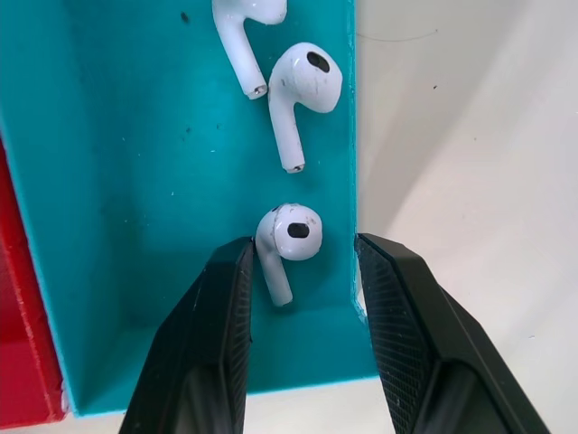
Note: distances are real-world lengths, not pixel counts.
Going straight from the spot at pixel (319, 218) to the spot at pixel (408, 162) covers 3.8 cm.
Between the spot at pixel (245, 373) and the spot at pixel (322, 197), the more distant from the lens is the spot at pixel (322, 197).
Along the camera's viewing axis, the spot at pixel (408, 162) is 12.2 cm out.
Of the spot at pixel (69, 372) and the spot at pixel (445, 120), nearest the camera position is the spot at pixel (69, 372).
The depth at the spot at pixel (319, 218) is 11.2 cm.
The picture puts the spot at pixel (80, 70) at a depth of 9.6 cm.
